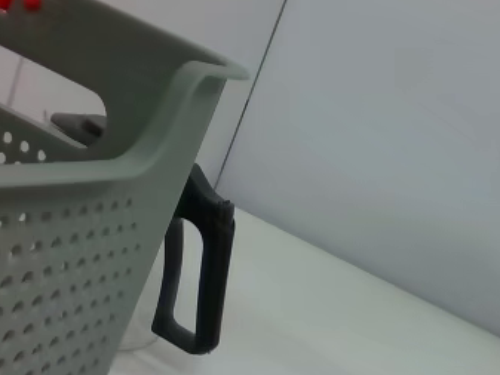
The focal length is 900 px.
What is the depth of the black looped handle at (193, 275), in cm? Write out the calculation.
Actual size ≈ 10.0 cm
Endpoints: (183, 349), (207, 183)
Apparent size = sqrt((207 - 183)^2 + (349 - 183)^2) = 168 px
Distance from the camera = focal length * actual size / apparent size = 900 * 10.0 / 168 = 53.6 cm
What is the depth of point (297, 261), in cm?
88.8
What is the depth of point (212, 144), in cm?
98.7
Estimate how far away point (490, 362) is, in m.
0.819
